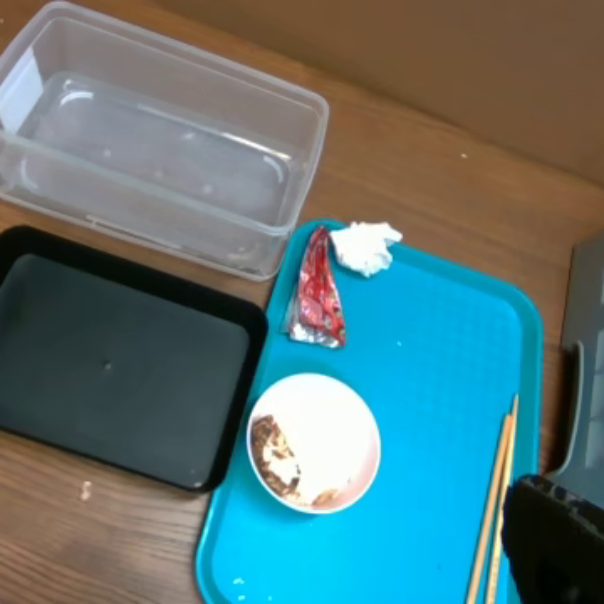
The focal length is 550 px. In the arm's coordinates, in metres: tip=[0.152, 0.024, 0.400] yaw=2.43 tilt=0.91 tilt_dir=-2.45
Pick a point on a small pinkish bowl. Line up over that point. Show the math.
Small pinkish bowl: at (317, 410)
Going straight down, the gripper lands at: (141, 541)
Error right in the image ~ 0.152 m
Error up in the image ~ 0.116 m
Image right, in the arm's axes = (cos(yaw), sin(yaw)) = (cos(2.43), sin(2.43)) = (-0.757, 0.653)
Image up, in the arm's axes = (-sin(yaw), cos(yaw)) = (-0.653, -0.757)
Move = error right * image right + error up * image up = 0.152 * (-0.757, 0.653) + 0.116 * (-0.653, -0.757) = (-0.191, 0.011) m
Target = tip + move = (0.152, 0.024) + (-0.191, 0.011) = (-0.039, 0.035) m
Distance to move = sqrt((-0.191)**2 + 0.011**2) = 0.191 m
Already lined up (within 0.02 m)? 0.191 >= 0.02, so no
